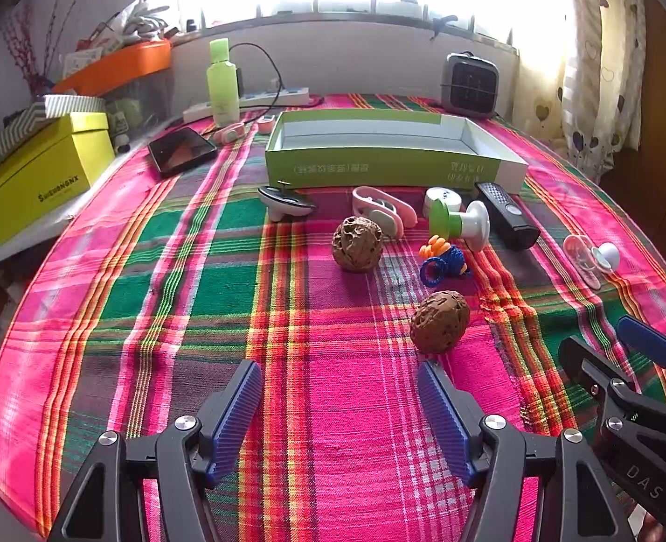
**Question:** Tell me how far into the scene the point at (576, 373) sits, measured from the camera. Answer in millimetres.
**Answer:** 102

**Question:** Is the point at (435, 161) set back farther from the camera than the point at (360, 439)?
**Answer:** yes

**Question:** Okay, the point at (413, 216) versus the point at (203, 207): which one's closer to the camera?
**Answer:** point at (413, 216)

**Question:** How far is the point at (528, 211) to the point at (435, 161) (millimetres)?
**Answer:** 103

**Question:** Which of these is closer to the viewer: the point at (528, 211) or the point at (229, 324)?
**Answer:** point at (229, 324)

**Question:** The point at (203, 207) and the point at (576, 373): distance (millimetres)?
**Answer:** 287

